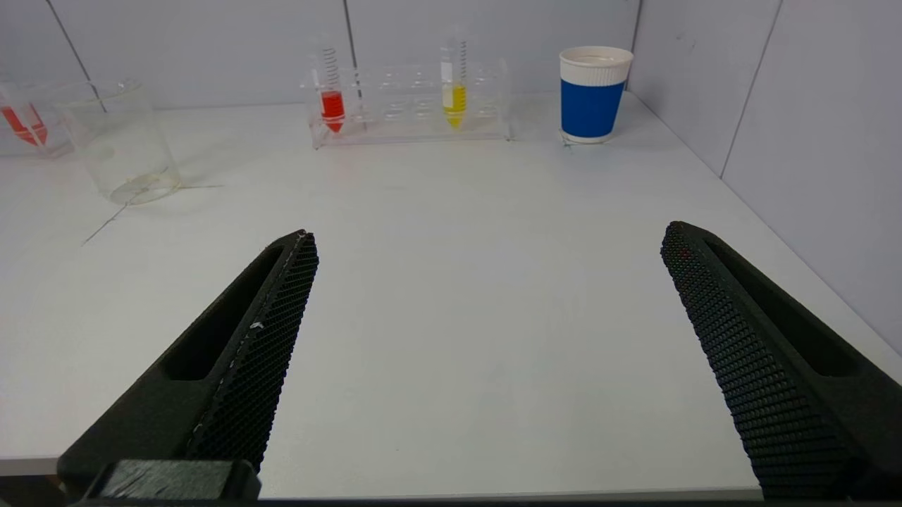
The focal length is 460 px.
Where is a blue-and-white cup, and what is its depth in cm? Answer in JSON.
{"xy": [602, 83], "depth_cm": 47.7}
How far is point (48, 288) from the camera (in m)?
0.356
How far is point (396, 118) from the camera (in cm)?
59.2
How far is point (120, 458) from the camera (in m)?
0.064
